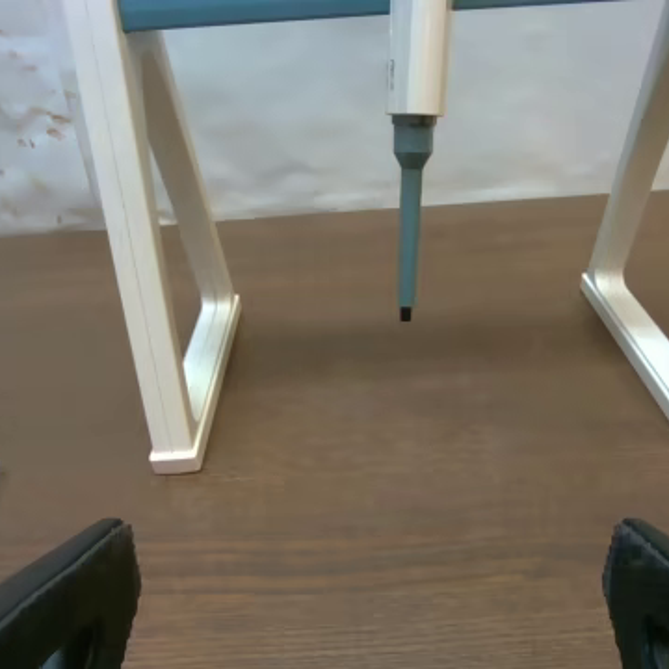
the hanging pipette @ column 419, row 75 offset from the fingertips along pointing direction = 178 mm
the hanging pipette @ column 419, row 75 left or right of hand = Right
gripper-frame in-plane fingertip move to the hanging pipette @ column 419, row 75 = Right: 15 mm / up: 53 mm
